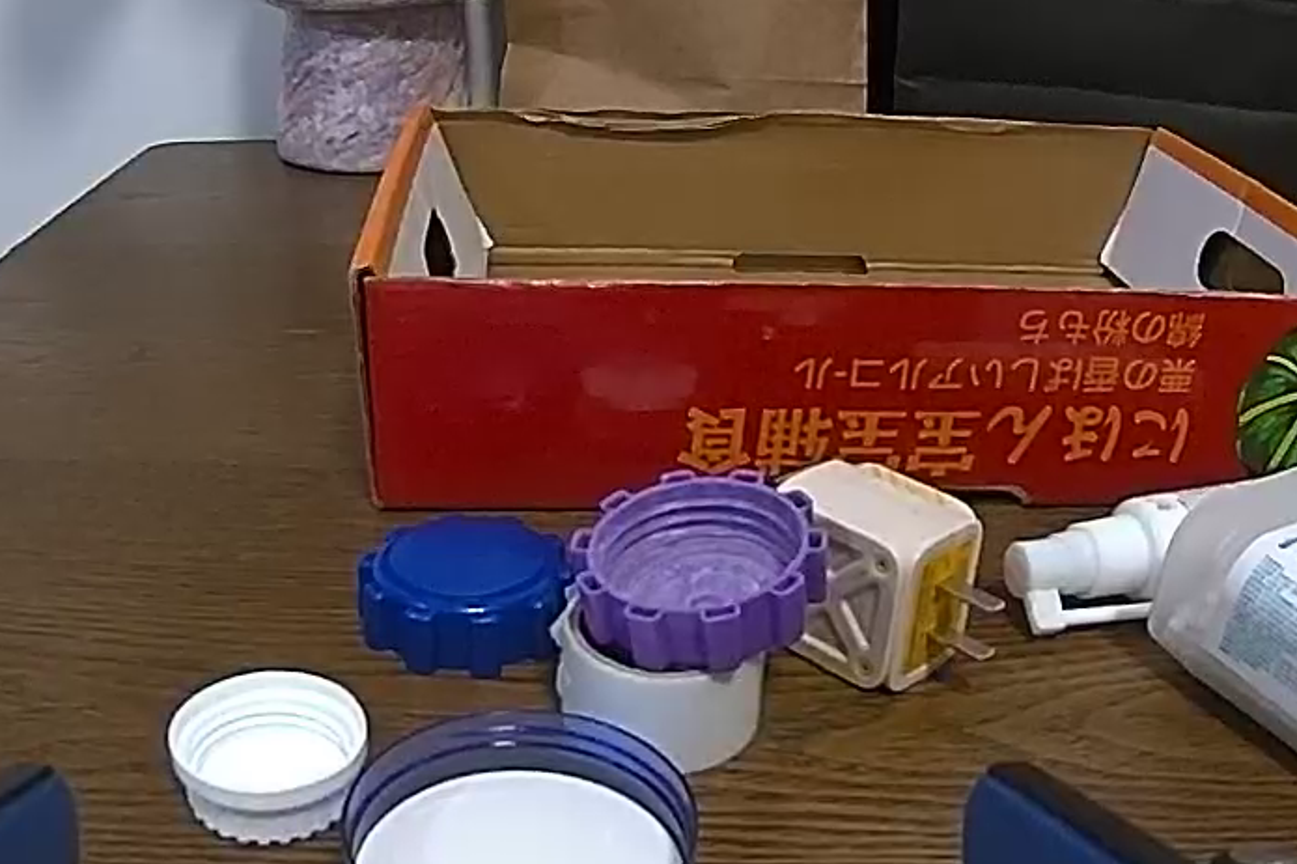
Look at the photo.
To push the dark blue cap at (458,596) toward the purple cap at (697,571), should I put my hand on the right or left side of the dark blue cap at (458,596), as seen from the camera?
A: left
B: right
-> A
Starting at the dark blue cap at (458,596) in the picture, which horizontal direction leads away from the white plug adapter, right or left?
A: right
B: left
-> B
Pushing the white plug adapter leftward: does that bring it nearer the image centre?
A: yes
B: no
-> A
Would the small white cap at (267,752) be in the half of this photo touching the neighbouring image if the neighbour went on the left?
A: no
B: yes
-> B
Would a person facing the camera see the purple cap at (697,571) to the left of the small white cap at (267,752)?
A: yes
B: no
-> A
